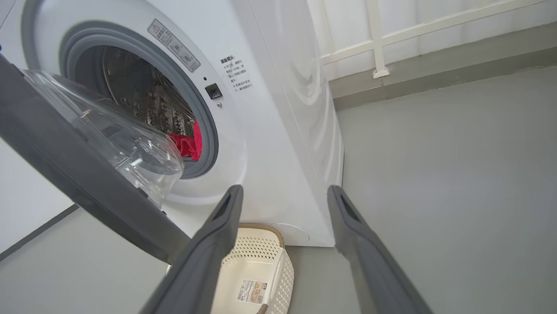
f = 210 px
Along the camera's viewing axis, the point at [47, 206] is 138.6 cm out.
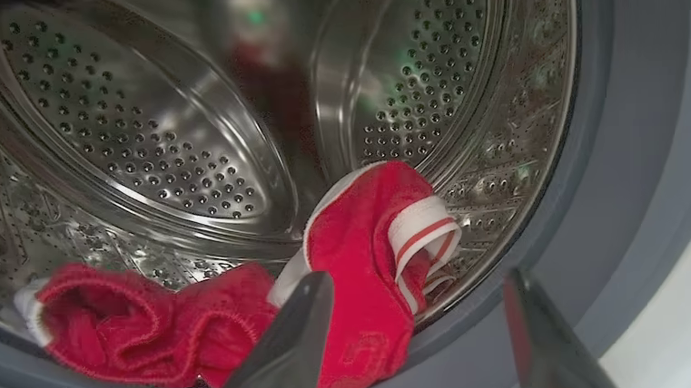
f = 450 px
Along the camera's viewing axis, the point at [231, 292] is 26.9 cm out.
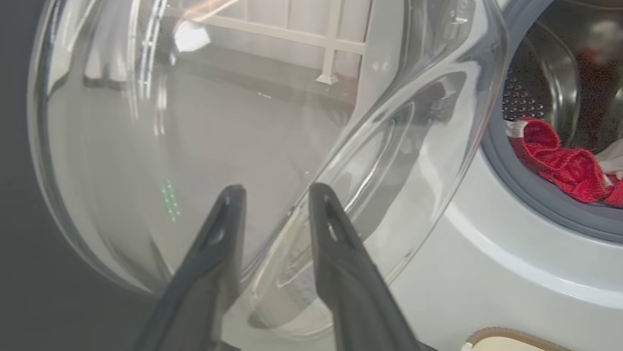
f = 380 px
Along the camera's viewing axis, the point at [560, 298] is 50.6 cm out.
